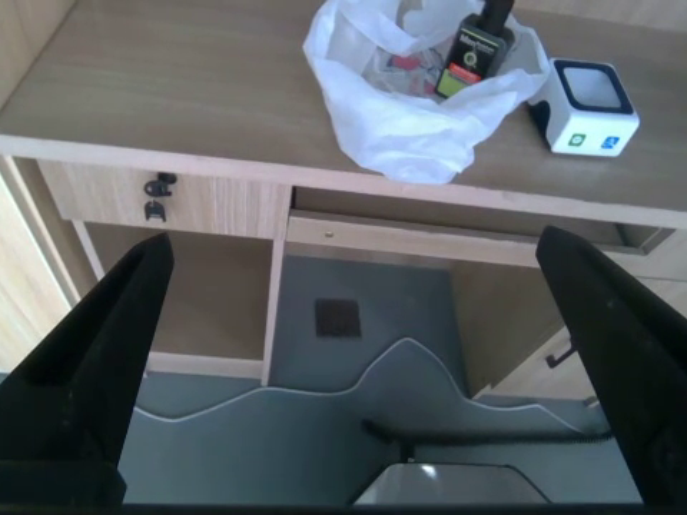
what is distance of the bag at (402, 116) to the camera
[1] 51.1 centimeters
[2] 26.4 centimeters
[3] 98.9 centimeters
[1]
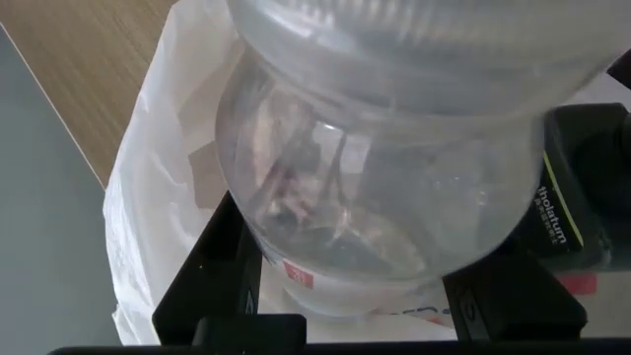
what is distance of the spot at pixel (607, 222) to the camera
[1] 16.8 centimeters
[2] 11.7 centimeters
[2]
